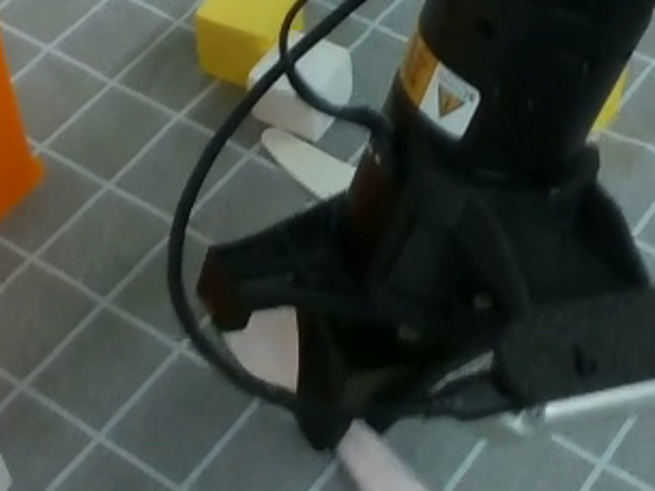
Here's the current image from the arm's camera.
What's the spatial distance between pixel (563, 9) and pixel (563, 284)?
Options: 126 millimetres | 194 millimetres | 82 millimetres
82 millimetres
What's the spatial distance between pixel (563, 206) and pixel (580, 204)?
10 millimetres.
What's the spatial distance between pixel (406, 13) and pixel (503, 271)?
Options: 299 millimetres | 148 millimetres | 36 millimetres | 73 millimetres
299 millimetres
